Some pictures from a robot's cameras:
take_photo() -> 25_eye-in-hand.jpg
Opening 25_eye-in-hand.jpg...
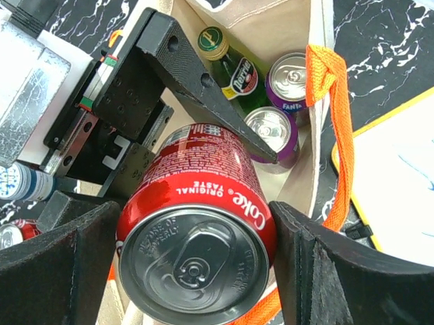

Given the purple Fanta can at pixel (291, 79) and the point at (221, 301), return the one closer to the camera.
the point at (221, 301)
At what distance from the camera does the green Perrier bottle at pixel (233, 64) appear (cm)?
31.6 cm
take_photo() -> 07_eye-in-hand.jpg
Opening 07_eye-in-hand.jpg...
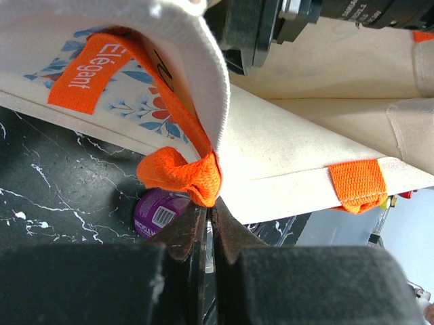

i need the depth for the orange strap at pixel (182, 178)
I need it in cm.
9.9 cm
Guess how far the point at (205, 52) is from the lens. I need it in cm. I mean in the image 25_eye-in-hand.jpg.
28.9 cm
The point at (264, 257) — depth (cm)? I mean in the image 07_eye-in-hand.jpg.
3.3 cm
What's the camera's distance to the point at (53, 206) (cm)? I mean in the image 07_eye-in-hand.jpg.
25.9 cm
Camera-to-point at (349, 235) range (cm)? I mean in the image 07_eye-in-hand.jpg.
74.9 cm
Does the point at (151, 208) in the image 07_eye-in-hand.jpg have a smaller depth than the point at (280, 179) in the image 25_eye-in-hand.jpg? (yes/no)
yes
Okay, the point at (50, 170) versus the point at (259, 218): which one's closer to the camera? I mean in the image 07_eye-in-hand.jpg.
the point at (259, 218)
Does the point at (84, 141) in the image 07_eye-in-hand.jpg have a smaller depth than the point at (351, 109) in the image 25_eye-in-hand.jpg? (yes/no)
yes
